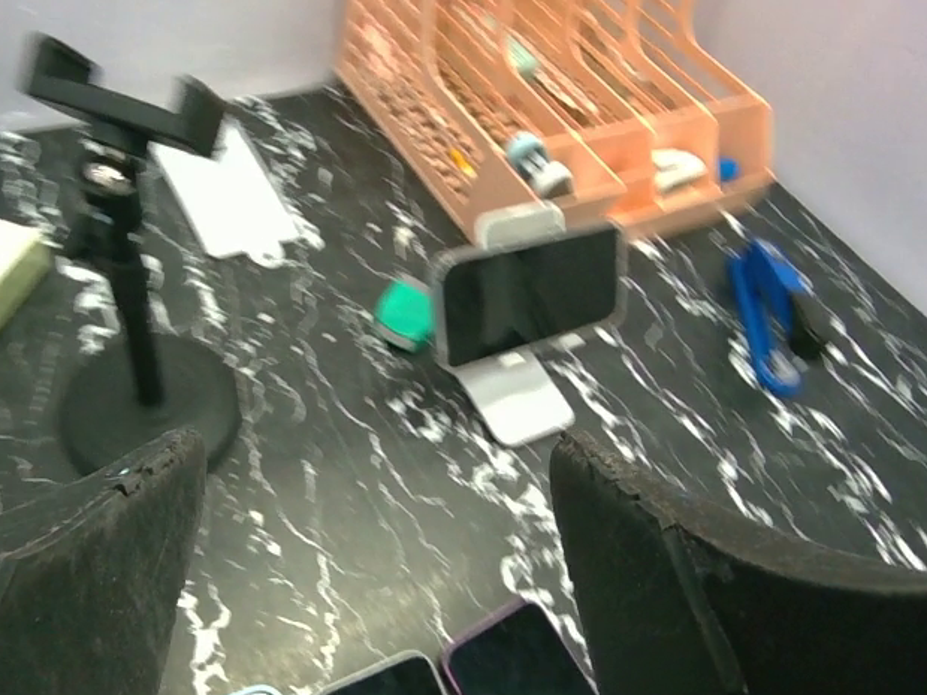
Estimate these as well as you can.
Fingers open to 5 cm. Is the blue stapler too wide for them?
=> Yep
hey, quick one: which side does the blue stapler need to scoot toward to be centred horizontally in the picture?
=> left
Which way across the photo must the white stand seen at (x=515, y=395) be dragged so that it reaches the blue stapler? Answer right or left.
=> right
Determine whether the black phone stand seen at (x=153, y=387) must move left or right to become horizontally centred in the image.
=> right
